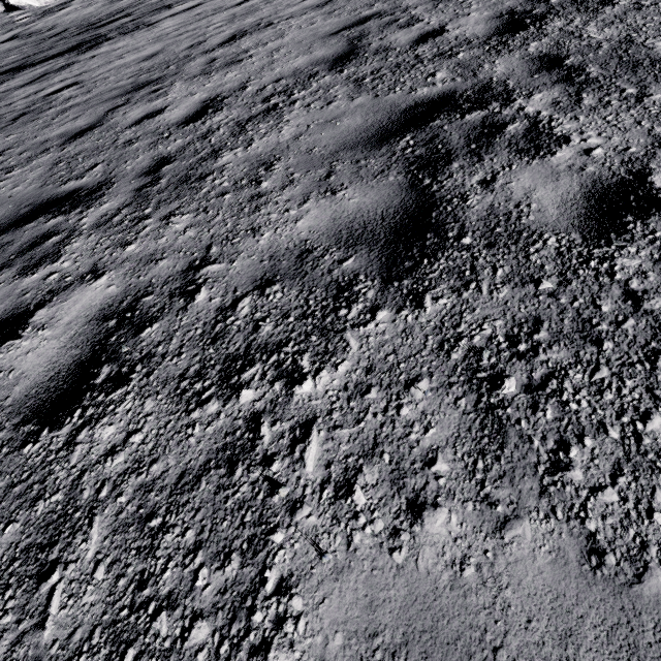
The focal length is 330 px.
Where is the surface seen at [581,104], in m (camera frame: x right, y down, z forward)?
(1.98, -1.78, 2.61)

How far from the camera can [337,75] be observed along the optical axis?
427cm

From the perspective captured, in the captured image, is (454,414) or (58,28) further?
(58,28)

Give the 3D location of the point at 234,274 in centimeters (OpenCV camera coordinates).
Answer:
(-64, -38, 223)

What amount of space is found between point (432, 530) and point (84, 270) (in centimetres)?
299

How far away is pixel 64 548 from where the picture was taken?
1.36 m

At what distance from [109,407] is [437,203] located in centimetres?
233

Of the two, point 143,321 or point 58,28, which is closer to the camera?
point 143,321

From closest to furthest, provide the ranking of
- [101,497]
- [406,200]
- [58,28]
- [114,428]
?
[101,497]
[114,428]
[406,200]
[58,28]

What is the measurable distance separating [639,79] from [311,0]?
8111 mm

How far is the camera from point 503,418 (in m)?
1.32

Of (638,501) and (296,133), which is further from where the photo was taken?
(296,133)

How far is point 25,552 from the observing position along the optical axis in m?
1.38

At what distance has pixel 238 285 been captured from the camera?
84.7 inches

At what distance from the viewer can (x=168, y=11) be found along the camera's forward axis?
11.4m

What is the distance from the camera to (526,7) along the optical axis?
429cm

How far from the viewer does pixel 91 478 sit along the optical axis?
152 centimetres

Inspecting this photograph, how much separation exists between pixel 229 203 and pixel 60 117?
5.83 metres

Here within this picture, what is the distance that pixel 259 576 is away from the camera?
46.0 inches

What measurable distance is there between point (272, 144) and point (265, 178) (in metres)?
0.69

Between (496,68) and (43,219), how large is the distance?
4.88m

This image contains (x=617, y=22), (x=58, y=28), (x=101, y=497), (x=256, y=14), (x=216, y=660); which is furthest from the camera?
(x=58, y=28)

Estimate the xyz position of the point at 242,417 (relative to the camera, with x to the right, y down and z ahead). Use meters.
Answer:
(-0.42, 0.41, 1.56)
